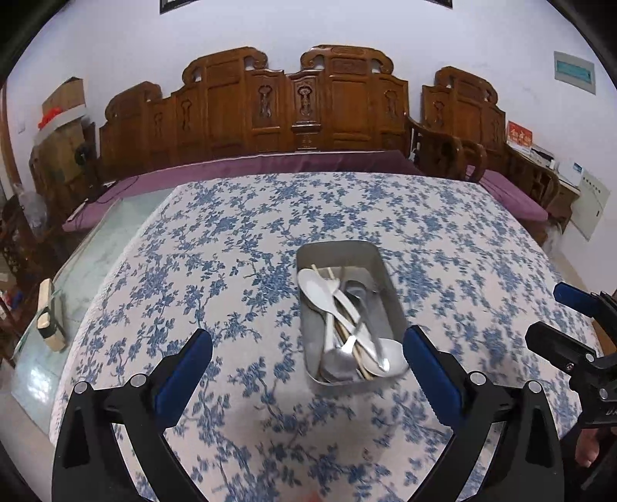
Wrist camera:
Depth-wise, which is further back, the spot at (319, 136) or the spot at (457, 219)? the spot at (319, 136)
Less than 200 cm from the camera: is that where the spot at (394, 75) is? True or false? true
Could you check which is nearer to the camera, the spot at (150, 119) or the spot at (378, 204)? the spot at (378, 204)
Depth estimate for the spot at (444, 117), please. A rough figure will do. roughly 107 cm
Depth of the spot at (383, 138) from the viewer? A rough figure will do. roughly 116 cm
